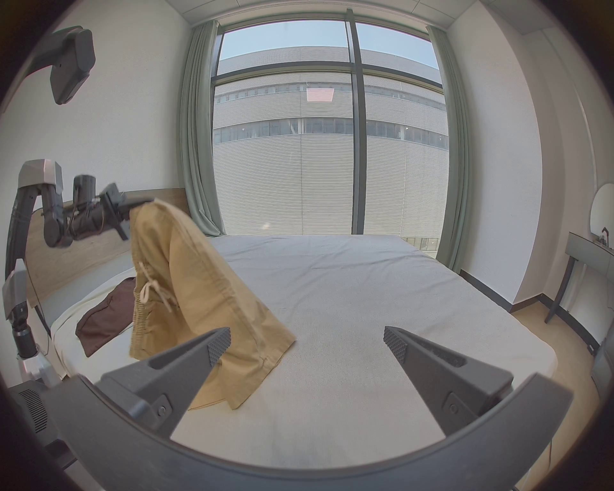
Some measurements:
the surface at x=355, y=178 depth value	140.5 cm.
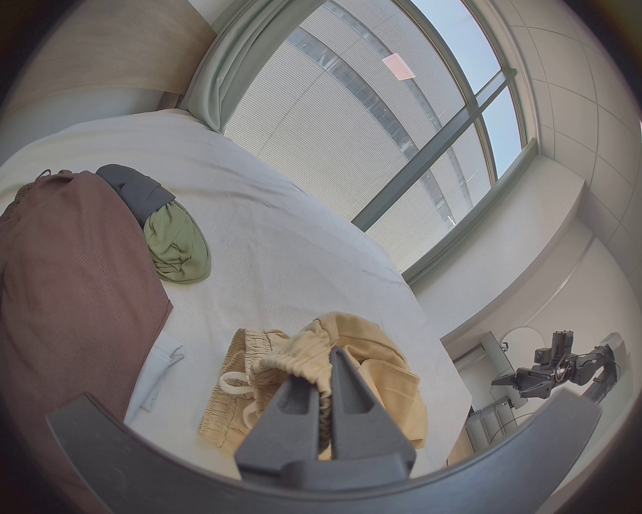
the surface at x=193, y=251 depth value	21.4 cm.
